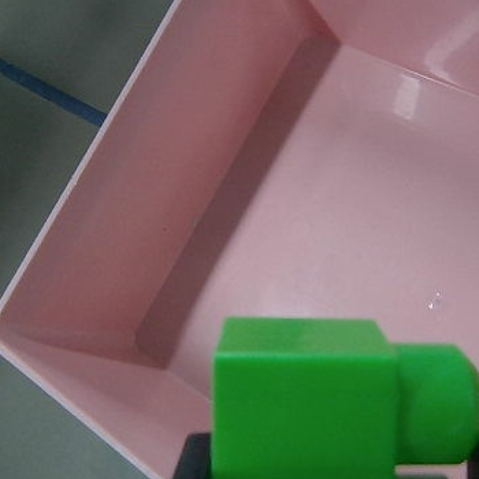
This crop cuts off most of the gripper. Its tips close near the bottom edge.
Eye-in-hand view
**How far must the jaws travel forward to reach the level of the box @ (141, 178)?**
18.3 cm

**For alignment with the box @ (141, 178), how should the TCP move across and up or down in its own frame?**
left 9.3 cm, then up 6.7 cm

